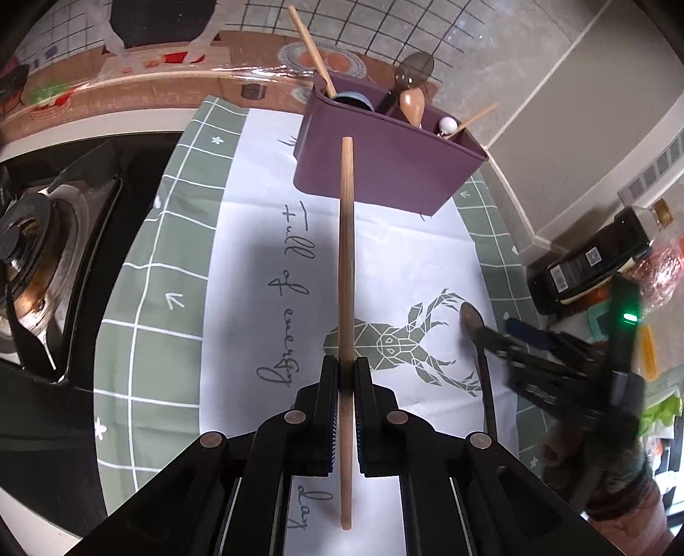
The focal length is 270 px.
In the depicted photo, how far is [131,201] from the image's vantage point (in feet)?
0.619

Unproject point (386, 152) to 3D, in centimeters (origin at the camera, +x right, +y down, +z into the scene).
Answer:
(4.0, -11.4, 22.6)

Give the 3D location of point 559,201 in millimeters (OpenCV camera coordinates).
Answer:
(296, -109, 274)

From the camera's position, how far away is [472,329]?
25.8cm

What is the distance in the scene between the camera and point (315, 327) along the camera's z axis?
204 millimetres

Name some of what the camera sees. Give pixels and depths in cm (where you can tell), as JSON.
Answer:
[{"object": "gas burner", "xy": [24, 240]}, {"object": "wooden chopstick", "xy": [346, 266]}, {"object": "purple holder", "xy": [387, 169], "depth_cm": 24.6}, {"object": "wooden spoon", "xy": [412, 105], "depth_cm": 23.8}, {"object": "ladle", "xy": [414, 70], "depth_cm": 28.2}]

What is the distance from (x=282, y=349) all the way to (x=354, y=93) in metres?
0.199

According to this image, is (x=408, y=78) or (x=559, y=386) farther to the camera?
(x=408, y=78)

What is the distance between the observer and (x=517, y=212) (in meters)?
0.332

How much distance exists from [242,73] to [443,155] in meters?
0.269

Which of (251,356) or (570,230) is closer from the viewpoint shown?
(251,356)

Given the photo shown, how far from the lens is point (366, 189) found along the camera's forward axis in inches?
10.54

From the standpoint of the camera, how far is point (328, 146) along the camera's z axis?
21.5cm

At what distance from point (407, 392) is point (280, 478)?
170 mm

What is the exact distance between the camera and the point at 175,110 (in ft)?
0.875

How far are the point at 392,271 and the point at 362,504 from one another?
0.204m

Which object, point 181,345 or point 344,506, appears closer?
point 344,506

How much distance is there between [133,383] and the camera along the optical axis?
12.4 cm
